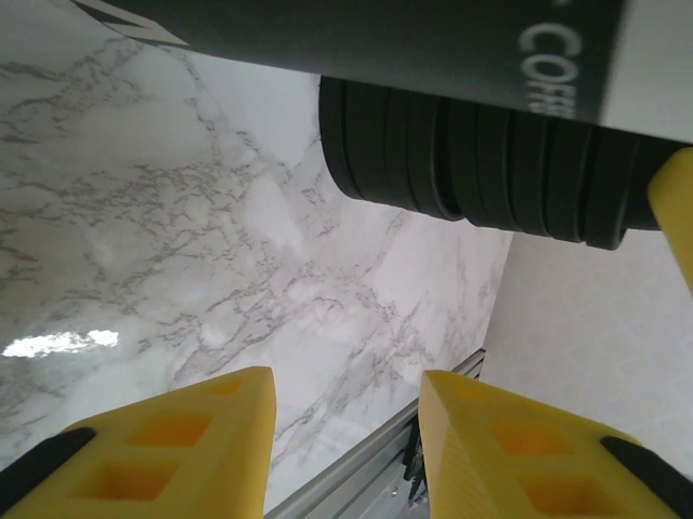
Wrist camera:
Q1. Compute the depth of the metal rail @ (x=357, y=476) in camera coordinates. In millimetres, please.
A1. 313 millimetres

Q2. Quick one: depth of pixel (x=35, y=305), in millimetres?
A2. 88 millimetres

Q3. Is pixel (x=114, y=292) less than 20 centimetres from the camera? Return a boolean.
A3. true

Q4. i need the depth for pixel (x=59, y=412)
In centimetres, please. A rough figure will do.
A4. 10 centimetres

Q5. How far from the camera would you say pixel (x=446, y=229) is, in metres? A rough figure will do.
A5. 0.34 metres

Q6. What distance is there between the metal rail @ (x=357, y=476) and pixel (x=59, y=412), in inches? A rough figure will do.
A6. 10 inches

